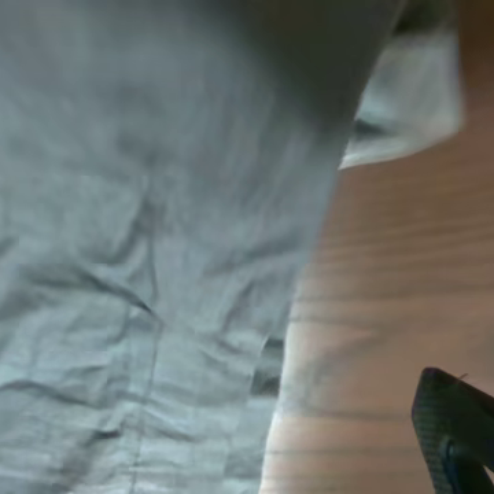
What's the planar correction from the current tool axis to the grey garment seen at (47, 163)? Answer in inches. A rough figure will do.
2 left; 1 up
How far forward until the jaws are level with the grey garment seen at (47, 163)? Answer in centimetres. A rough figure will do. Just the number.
10
